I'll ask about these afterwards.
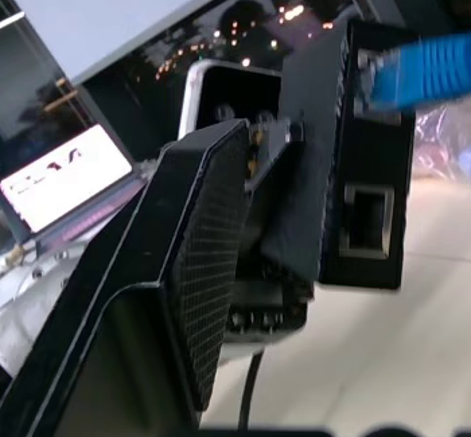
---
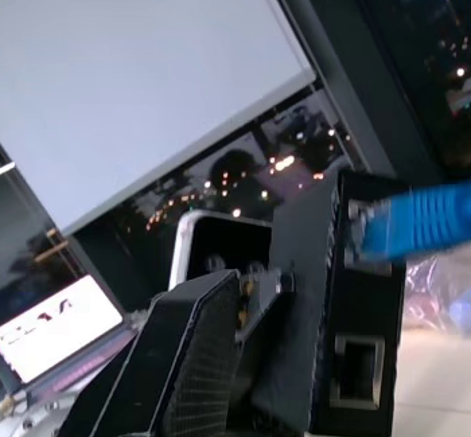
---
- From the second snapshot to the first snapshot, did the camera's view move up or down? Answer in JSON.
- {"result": "down"}
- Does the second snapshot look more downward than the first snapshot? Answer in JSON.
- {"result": "no"}
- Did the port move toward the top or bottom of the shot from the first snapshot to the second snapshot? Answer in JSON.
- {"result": "bottom"}
